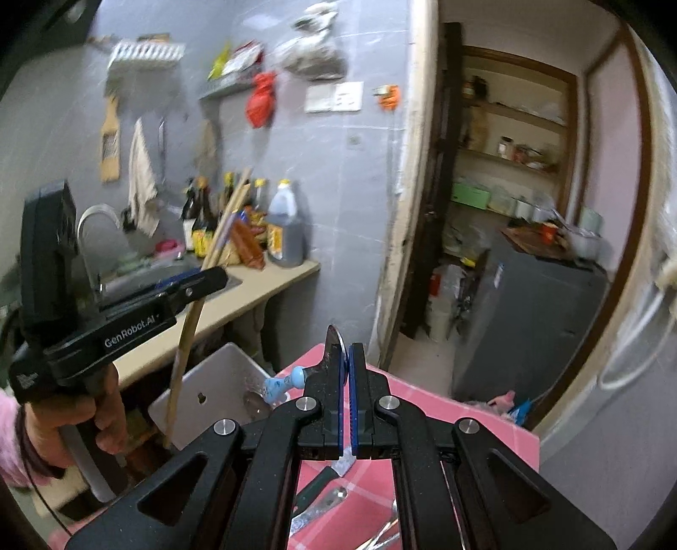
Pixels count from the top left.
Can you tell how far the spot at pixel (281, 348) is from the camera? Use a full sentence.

The spot at pixel (281, 348) has a depth from the camera of 108.5 cm.

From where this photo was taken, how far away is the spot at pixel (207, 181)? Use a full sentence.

From where the picture was taken, the spot at pixel (207, 181) is about 69.1 cm away.

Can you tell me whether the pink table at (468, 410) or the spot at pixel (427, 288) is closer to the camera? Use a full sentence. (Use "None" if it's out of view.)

In the depth comparison of the pink table at (468, 410) and the spot at pixel (427, 288), the closer one is the pink table at (468, 410).

